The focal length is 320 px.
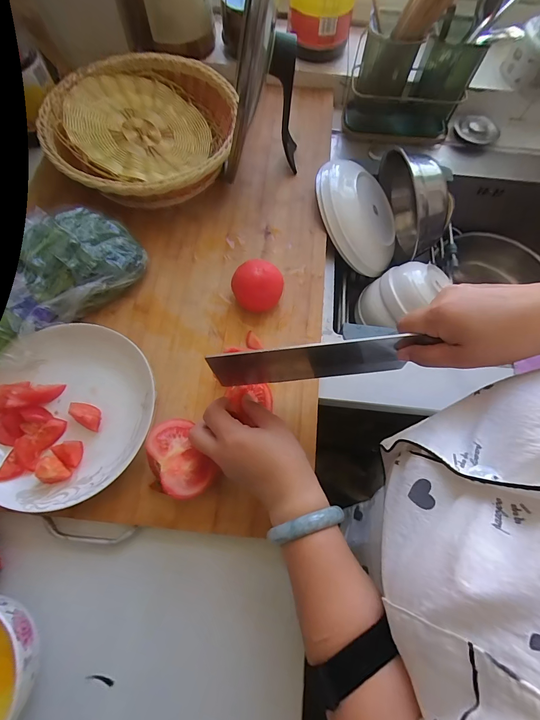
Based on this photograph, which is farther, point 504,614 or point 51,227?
point 51,227

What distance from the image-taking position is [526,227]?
0.661m

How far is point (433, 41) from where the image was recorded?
49.1cm

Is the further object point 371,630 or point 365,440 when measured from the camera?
point 365,440

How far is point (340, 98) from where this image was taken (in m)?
0.625

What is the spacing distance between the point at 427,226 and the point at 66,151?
1.742ft

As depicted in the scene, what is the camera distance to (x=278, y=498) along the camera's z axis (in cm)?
28.3

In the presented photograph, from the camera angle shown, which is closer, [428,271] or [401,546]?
[401,546]

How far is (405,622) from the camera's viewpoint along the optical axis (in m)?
0.199

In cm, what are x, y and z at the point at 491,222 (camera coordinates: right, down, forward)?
(45.5, -28.2, 66.2)

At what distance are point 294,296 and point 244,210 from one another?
0.172 metres

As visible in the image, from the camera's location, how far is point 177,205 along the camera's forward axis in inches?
19.94

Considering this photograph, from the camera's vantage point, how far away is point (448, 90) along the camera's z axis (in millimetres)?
576

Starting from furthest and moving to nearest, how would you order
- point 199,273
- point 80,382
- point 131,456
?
point 199,273 → point 80,382 → point 131,456

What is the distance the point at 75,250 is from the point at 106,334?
113 mm

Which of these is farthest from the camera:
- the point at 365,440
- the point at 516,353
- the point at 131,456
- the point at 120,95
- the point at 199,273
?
the point at 365,440

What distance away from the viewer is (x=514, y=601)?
15.2 cm

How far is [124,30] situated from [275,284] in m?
0.564

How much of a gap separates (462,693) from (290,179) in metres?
0.597

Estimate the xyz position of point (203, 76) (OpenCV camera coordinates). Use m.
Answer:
(-0.110, -0.465, 0.529)

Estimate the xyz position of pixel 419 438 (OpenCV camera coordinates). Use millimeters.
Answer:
(126, 66, 270)

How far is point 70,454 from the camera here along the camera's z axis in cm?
35.2

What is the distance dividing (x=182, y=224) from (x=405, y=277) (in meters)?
0.352
